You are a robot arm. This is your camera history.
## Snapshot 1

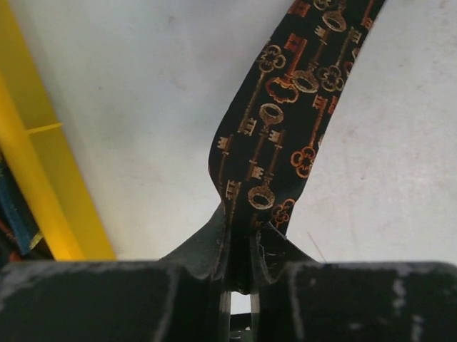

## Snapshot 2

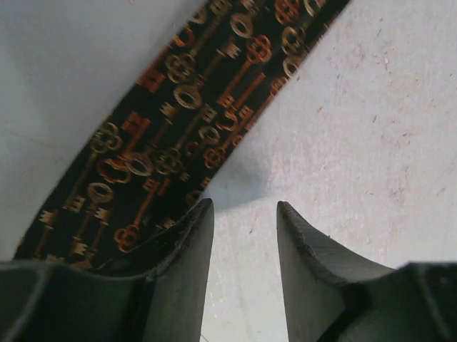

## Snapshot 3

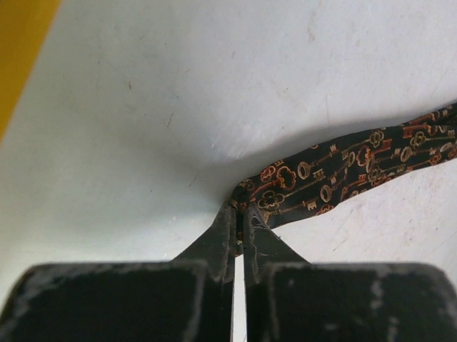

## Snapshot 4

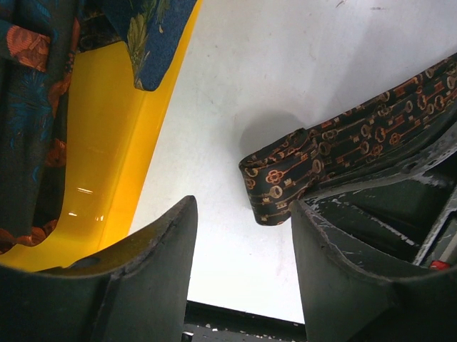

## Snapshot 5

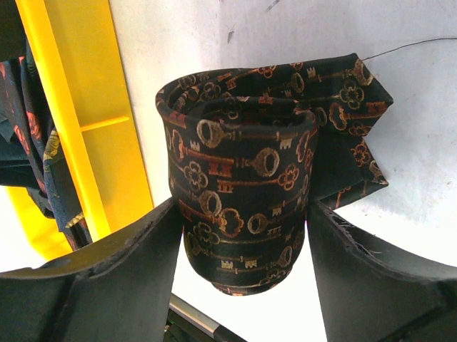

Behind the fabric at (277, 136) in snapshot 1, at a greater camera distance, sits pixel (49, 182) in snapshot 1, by 6.4 centimetres.
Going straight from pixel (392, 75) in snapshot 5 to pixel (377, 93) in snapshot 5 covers 1.6 centimetres.
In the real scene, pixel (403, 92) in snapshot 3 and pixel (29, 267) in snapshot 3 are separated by 21.2 centimetres, point to point.
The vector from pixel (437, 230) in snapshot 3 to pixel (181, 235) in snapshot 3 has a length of 27.7 centimetres.
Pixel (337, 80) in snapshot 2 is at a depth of 14.9 centimetres.
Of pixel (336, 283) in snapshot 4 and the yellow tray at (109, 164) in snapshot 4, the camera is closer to pixel (336, 283) in snapshot 4.
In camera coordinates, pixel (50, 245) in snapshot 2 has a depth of 13.0 centimetres.
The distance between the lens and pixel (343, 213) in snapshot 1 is 23.6 centimetres.
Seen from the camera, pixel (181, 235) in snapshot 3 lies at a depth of 14.9 centimetres.
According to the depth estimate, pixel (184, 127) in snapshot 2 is 12.9 centimetres from the camera.
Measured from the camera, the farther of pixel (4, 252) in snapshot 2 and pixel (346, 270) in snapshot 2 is pixel (4, 252) in snapshot 2.
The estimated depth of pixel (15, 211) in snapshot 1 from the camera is 18.2 centimetres.
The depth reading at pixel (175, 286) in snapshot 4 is 11.1 centimetres.
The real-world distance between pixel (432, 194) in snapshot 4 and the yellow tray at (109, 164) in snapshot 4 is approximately 18.9 centimetres.
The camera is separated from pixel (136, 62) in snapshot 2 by 12.3 centimetres.
